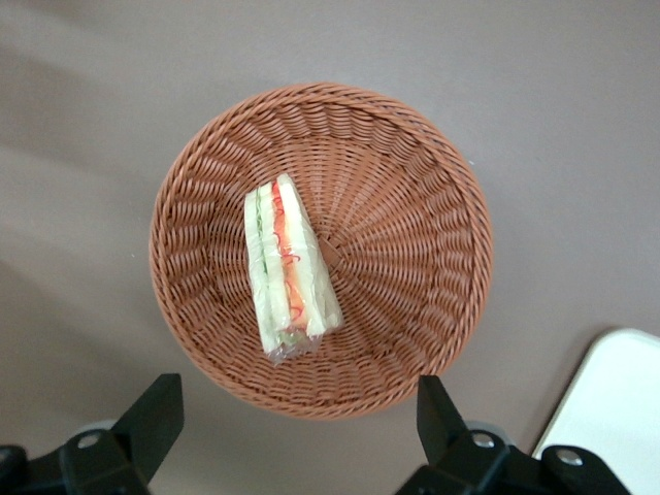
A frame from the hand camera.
camera-to-tray near (620, 413) distance (meters):
0.418
depth at the sandwich near (287, 266) (meters):
0.299
pixel (61, 195)/pixel (315, 298) closer to camera:
pixel (315, 298)
the basket near (413, 258) camera range (meters):
0.377
pixel (145, 79) distance from viewpoint (meters):
0.367
spatial distance the sandwich near (287, 266) to the basket near (413, 258) (meters):
0.134
viewer distance to pixel (349, 353) (meters):
0.400
pixel (463, 358) distance from viewpoint (meters):
0.413
